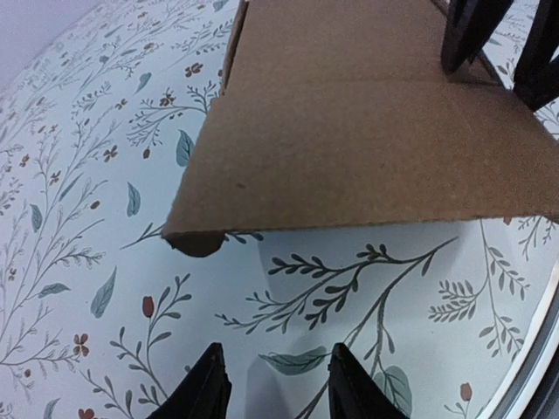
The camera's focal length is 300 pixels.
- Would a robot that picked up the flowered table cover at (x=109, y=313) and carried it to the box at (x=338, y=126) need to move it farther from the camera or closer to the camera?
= closer
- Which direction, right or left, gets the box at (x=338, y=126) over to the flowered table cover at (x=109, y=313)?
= left
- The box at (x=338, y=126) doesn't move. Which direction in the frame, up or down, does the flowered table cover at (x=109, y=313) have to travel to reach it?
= up
